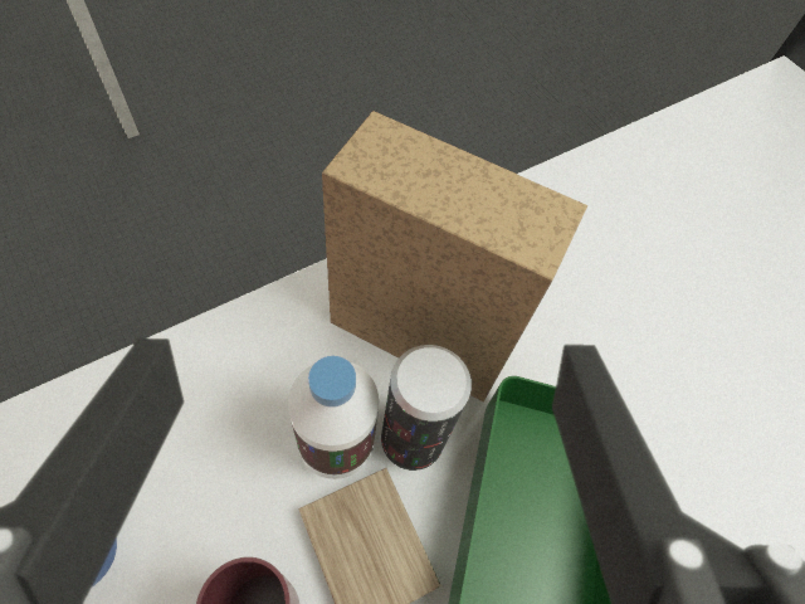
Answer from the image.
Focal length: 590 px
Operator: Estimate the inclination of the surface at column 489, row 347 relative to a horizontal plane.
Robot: 90 deg
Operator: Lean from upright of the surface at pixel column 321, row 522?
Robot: 90 deg
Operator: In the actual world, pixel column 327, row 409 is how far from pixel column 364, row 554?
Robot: 5.2 in
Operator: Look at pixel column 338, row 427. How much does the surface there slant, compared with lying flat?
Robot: 56 deg
